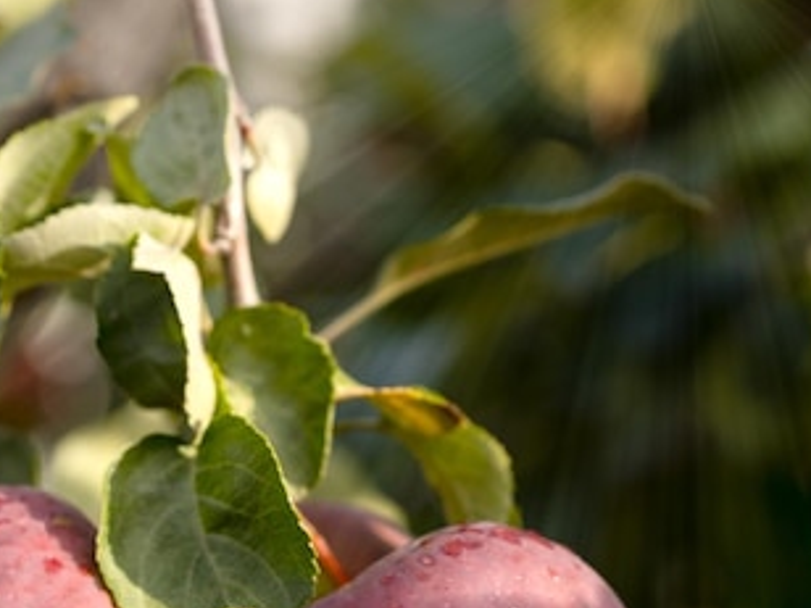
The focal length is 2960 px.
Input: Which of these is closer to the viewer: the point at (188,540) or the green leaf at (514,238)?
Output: The point at (188,540).
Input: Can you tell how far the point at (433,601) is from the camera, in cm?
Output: 48.0 cm.
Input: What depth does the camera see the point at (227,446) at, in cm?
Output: 49.2 cm.
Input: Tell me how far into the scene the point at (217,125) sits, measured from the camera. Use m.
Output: 0.515 m.
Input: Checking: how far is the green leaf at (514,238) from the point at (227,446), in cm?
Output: 10.7 cm.
